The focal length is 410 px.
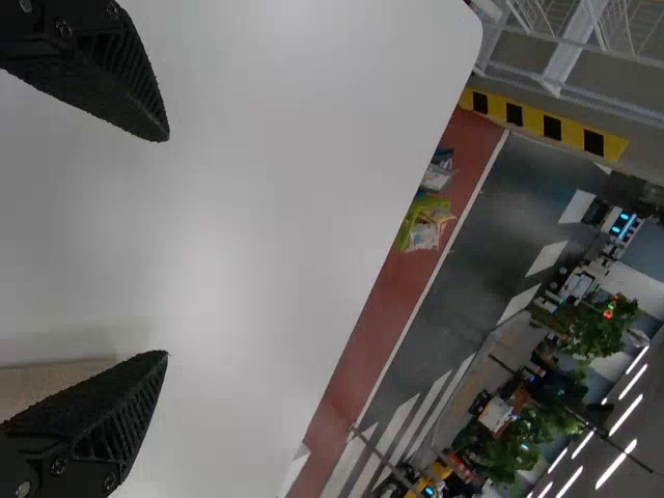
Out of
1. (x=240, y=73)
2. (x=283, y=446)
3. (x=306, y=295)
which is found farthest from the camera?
(x=283, y=446)

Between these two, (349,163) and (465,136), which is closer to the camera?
(349,163)

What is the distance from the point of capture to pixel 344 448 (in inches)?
155.84

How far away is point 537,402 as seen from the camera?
1111.6 centimetres

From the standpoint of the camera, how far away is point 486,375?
7905 millimetres

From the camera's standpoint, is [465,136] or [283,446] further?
[465,136]

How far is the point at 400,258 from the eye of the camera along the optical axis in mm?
2646

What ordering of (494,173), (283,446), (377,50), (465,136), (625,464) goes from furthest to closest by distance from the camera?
(625,464) → (494,173) → (465,136) → (283,446) → (377,50)

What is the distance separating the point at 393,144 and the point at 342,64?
13.7 cm

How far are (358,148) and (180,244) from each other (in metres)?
0.205

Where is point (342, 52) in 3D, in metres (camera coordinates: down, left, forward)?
(-0.164, -0.010, 0.345)

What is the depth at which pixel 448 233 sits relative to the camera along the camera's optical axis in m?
3.035

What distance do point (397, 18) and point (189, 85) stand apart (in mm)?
211

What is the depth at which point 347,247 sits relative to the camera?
1.674ft

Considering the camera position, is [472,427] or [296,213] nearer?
[296,213]

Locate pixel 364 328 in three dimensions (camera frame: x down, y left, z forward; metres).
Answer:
(0.573, -0.229, 2.803)

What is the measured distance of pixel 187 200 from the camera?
1.028 feet

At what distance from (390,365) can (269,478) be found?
3.071 meters

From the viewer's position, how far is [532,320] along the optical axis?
8.114 meters

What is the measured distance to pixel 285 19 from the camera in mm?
293

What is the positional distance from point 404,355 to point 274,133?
368.8 cm

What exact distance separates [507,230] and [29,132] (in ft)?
14.511

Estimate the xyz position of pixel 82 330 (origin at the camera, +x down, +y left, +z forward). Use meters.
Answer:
(0.065, 0.189, 0.306)
